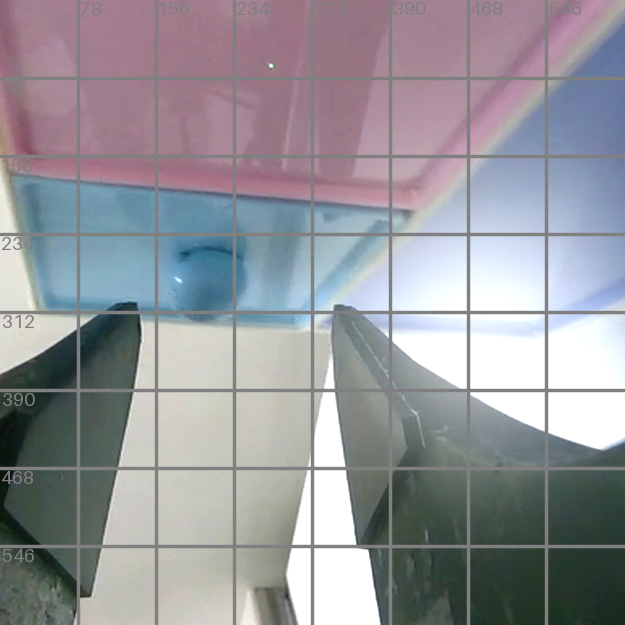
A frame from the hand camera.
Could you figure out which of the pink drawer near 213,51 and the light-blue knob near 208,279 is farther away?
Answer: That's the light-blue knob.
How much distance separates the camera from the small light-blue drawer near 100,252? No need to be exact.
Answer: About 5 in.
